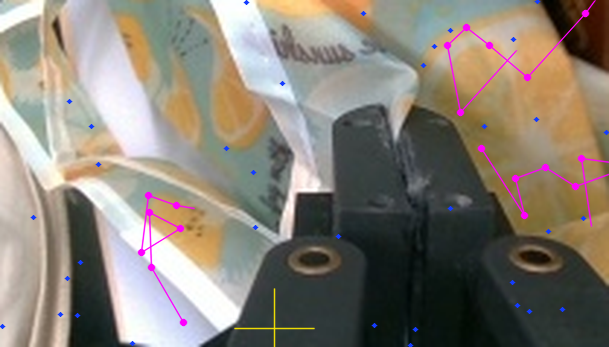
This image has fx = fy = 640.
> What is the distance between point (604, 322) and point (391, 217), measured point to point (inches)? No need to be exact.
1 inch.
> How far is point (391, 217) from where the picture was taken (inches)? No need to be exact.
3 inches.
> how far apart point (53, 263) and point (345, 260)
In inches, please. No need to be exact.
8 inches.
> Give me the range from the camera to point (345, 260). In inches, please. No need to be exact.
3 inches.
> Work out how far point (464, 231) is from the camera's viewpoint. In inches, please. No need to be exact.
3 inches.
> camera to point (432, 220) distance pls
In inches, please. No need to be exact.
3 inches.
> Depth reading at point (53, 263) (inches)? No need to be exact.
10 inches.
